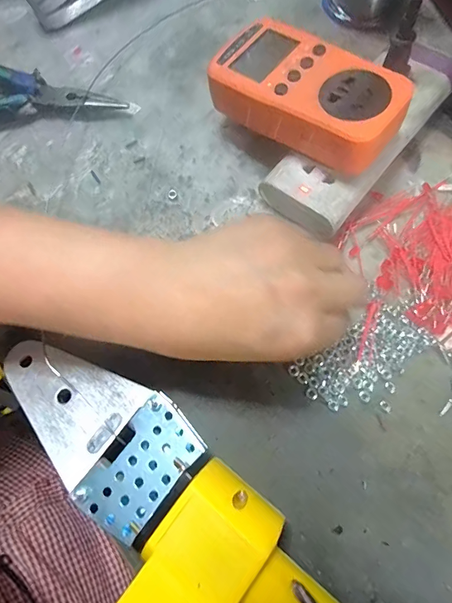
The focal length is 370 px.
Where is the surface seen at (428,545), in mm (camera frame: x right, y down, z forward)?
(117, 141, 213)

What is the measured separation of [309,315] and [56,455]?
0.532ft

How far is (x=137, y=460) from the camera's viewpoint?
0.203m

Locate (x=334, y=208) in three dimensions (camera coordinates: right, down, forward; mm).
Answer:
(71, -61, 241)

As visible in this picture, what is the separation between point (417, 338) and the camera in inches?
9.61

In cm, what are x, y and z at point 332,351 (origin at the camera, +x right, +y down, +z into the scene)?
(7.0, 3.3, 24.1)

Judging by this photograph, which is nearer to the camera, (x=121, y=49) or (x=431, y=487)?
(x=431, y=487)

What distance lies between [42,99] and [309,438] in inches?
12.63

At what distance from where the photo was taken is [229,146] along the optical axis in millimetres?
293

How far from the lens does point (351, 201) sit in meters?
0.245

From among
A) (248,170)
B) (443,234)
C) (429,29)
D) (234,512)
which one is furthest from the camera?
(429,29)

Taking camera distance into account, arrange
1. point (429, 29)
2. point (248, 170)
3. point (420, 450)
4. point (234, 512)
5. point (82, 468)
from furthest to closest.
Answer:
point (429, 29), point (248, 170), point (420, 450), point (82, 468), point (234, 512)

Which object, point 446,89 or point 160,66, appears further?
point 160,66

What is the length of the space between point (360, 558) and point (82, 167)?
1.062 ft

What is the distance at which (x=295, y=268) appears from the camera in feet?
0.539

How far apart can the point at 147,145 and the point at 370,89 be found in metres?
0.167

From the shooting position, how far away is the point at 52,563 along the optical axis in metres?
0.282

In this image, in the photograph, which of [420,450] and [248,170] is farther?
[248,170]

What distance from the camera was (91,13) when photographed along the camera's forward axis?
0.329m

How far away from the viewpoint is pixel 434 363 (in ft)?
0.789

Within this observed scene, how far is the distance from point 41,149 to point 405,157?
288 millimetres

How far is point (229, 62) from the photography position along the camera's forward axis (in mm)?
250

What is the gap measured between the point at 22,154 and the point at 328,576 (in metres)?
0.360
